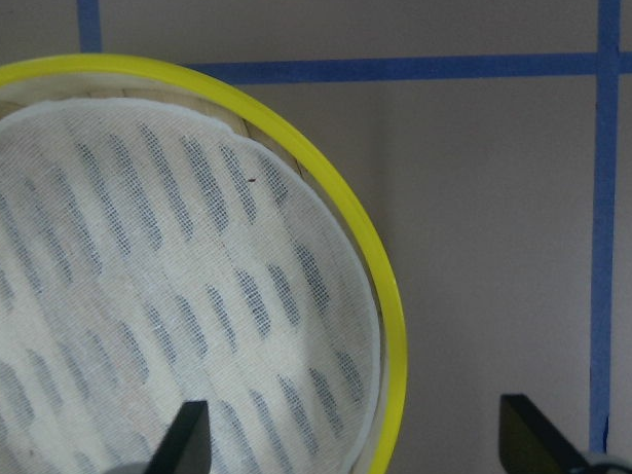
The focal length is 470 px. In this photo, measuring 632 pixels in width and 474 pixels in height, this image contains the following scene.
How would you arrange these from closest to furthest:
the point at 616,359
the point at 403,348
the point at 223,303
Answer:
the point at 403,348 < the point at 223,303 < the point at 616,359

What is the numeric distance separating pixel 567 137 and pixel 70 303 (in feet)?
0.770

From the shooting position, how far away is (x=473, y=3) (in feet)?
0.687

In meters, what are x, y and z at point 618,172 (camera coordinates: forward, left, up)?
(0.218, -0.140, 0.030)

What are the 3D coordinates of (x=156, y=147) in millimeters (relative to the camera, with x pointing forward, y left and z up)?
(194, 65, 37)

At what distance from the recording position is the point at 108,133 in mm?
193

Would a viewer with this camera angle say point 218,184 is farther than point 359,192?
No

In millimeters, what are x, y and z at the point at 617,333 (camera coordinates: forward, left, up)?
(226, -144, -46)

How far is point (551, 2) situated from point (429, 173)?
93 millimetres

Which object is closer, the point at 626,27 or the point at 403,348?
the point at 403,348

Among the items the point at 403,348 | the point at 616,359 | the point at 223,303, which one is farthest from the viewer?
the point at 616,359

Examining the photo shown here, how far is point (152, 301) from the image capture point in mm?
208

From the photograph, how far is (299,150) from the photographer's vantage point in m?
0.171

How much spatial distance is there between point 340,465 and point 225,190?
0.131 metres

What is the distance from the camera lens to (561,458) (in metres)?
0.110

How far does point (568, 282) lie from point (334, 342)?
0.116 meters

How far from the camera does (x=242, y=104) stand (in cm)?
16.9

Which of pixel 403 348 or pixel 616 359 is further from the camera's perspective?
pixel 616 359

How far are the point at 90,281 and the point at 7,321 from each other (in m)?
0.042

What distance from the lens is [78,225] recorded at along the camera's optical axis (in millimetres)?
202

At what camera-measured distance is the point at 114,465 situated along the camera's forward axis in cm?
21.6

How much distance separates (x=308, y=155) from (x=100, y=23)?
0.403ft

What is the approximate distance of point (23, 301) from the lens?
20.7 cm
